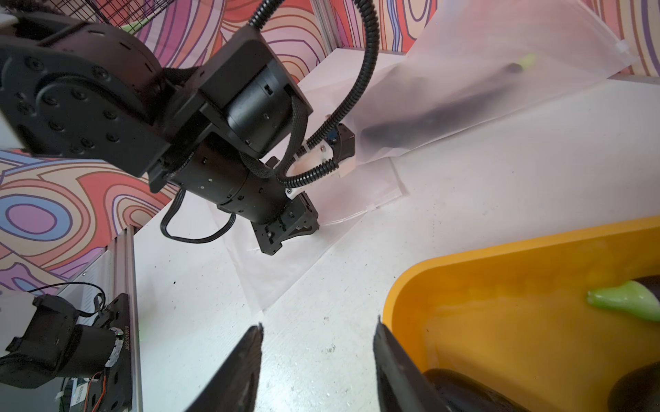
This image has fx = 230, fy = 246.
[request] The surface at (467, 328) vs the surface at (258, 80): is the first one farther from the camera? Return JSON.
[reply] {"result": true}
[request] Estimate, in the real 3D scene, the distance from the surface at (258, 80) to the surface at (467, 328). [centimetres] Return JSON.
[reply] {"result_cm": 26.2}
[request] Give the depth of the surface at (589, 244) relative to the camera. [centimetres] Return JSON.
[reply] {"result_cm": 16.3}
